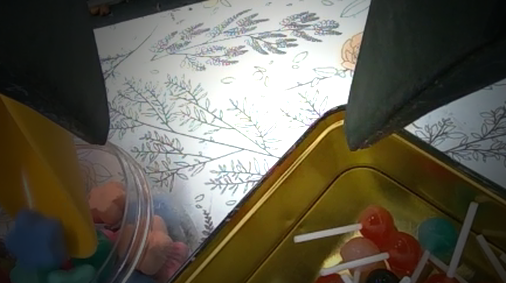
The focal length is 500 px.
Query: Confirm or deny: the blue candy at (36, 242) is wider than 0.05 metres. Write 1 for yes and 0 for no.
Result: 0
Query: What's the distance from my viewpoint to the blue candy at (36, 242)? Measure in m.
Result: 0.183 metres
